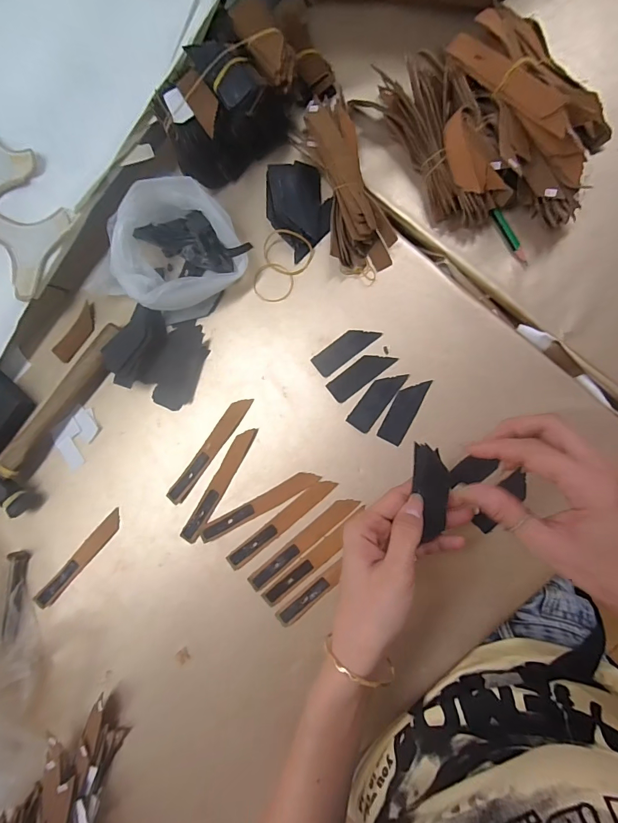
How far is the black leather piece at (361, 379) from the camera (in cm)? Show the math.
Endpoints: (336, 401), (392, 357)
True size: about 6.6 cm
Size in the image = sqrt((392 - 336)^2 + (401 - 357)^2) = 71 px
Focal length: about 400 px
Depth = focal length * true size / size in the image = 400 * 6.6 / 71 = 37.2 cm
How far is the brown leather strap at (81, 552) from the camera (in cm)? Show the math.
Endpoints: (120, 515), (38, 607)
True size: about 12.4 cm
Size in the image = sqrt((120 - 38)^2 + (607 - 515)^2) = 123 px
Depth = focal length * true size / size in the image = 400 * 12.4 / 123 = 40.3 cm
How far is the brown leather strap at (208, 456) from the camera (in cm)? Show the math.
Endpoints: (245, 399), (171, 503)
True size: about 12.5 cm
Size in the image = sqrt((245 - 171)^2 + (503 - 399)^2) = 128 px
Depth = focal length * true size / size in the image = 400 * 12.5 / 128 = 39.1 cm
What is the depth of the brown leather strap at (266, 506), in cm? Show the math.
Endpoints: (201, 538), (315, 474)
True size: about 12.4 cm
Size in the image = sqrt((315 - 201)^2 + (538 - 474)^2) = 131 px
Depth = focal length * true size / size in the image = 400 * 12.4 / 131 = 37.9 cm
